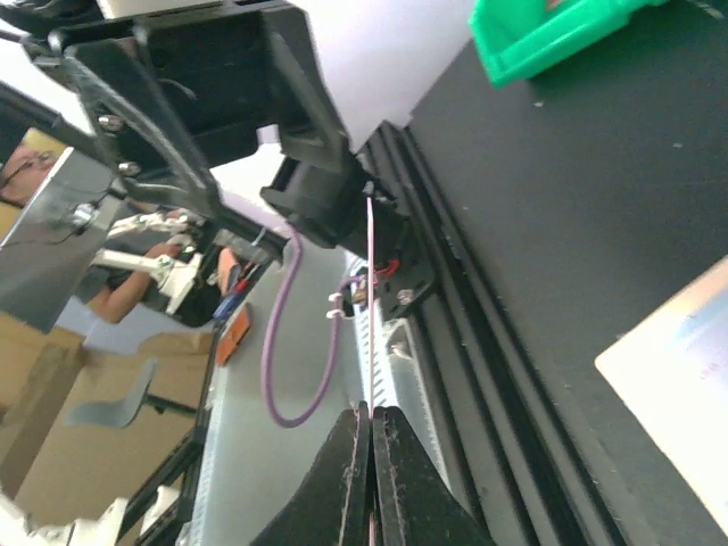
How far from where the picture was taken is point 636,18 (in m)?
0.354

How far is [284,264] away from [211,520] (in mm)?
400

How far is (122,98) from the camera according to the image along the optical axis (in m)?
0.154

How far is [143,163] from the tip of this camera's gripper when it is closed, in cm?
15.6

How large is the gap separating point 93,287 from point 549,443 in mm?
1506

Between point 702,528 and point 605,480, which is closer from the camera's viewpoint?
point 702,528

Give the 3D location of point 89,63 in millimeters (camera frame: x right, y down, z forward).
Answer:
(-96, -75, 156)

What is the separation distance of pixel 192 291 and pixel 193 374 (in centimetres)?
195.5

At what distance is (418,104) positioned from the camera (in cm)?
64.1

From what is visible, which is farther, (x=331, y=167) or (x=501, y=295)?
(x=501, y=295)

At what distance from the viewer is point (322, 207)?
394mm

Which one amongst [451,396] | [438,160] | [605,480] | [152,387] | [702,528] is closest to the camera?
[702,528]

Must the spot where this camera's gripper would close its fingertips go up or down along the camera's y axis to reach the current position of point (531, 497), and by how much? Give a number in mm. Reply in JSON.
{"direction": "down", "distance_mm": 91}

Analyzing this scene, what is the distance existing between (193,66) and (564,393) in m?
0.258

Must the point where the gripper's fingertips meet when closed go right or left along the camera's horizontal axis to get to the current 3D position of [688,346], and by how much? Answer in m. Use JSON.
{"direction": "right", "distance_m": 0.155}

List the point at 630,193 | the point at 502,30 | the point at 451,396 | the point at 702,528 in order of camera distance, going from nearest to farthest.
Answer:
the point at 702,528, the point at 630,193, the point at 451,396, the point at 502,30

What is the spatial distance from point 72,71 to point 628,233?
29.8 cm

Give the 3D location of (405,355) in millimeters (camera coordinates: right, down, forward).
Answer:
(40, 71, 389)

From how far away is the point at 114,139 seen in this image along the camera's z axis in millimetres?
181

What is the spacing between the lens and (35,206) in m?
0.839

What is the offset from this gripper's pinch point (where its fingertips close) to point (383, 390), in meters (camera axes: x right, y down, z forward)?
(0.019, 0.069, 0.297)

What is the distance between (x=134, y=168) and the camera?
189 mm

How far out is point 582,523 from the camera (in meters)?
0.225

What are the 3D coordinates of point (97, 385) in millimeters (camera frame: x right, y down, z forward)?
(-1807, 763, 3042)

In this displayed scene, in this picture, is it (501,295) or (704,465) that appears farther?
(501,295)

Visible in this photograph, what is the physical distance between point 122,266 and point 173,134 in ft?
4.698

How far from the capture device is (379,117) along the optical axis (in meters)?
0.723
